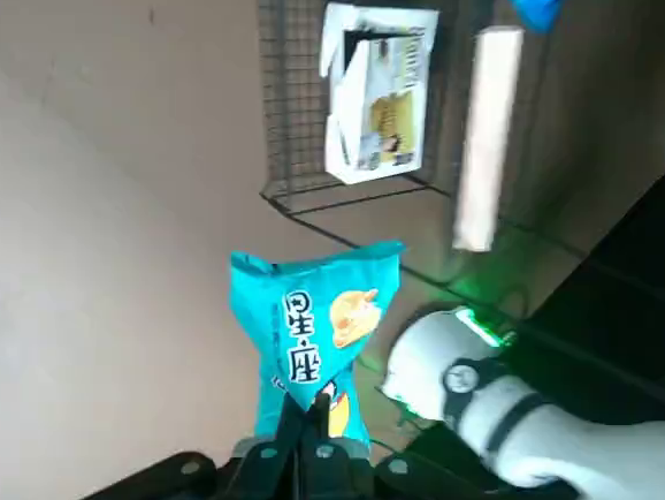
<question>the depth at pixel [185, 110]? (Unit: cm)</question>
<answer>Somewhere near 39 cm.</answer>
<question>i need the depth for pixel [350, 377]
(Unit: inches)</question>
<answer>Close to 6 in.</answer>
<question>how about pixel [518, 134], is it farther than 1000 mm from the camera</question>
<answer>No.</answer>
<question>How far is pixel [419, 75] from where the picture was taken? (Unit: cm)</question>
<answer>It's about 43 cm away.</answer>
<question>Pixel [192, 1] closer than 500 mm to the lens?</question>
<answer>Yes.</answer>
